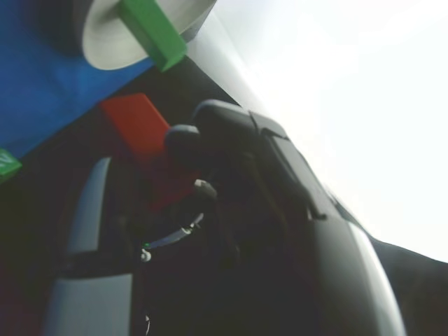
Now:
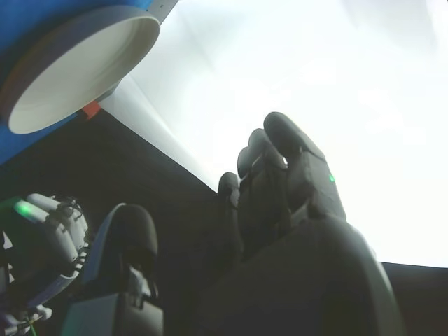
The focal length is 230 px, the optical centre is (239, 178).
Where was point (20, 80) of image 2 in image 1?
out of view
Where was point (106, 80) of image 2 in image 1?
[193, 12]
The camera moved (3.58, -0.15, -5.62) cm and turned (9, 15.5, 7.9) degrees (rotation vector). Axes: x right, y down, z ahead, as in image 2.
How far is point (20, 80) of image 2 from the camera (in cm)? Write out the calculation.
In image 1: out of view, so can't triangulate
Depth by eye ≈ 17.6 cm
